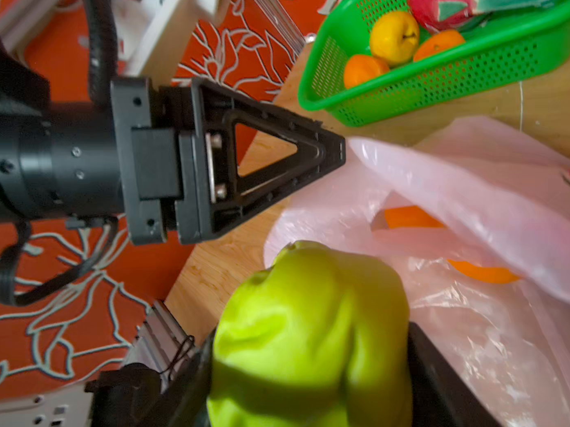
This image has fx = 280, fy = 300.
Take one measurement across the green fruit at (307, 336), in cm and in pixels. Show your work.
Actual span ~ 5.7 cm
Edge pixels: (215, 336), (407, 336)
Span in pixels = 407 - 215 = 192 px
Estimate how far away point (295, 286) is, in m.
0.077
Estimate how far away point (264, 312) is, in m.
0.076
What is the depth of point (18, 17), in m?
0.428
